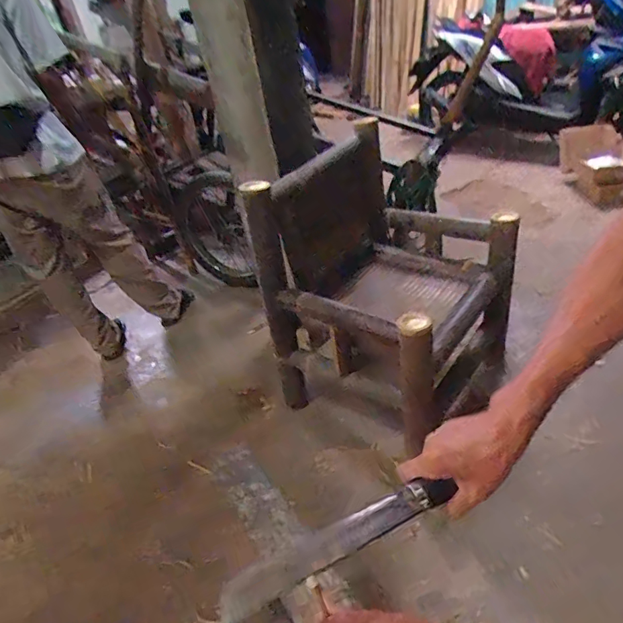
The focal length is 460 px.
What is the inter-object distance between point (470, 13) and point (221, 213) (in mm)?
1632

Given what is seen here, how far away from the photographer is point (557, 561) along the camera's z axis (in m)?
1.02

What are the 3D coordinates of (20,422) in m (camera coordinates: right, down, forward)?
(-1.018, 0.389, 1.620)

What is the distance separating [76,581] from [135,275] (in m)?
1.07

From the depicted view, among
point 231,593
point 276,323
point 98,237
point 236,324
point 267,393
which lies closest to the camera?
point 231,593

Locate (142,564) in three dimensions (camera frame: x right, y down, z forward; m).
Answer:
(-0.410, 0.615, 1.124)

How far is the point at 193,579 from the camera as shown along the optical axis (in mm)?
1128

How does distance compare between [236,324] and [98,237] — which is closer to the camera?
[98,237]

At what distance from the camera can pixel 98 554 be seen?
114.3cm

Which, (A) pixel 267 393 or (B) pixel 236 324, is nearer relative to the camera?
(A) pixel 267 393

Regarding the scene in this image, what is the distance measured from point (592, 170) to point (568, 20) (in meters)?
0.73

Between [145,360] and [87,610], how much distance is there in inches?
35.42

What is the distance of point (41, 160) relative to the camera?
1.53 meters

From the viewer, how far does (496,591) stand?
3.303ft

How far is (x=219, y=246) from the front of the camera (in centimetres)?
217.3

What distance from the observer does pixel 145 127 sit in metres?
2.07

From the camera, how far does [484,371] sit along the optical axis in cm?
143.6

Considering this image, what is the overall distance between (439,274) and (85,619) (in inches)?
48.63

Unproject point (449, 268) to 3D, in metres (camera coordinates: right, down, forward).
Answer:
(0.406, -0.125, 1.363)

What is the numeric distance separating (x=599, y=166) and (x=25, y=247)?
7.595 ft

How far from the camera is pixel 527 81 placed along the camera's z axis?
87.27 inches

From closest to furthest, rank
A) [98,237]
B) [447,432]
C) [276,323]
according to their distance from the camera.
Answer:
[447,432], [276,323], [98,237]

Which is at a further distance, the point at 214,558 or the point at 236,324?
the point at 236,324
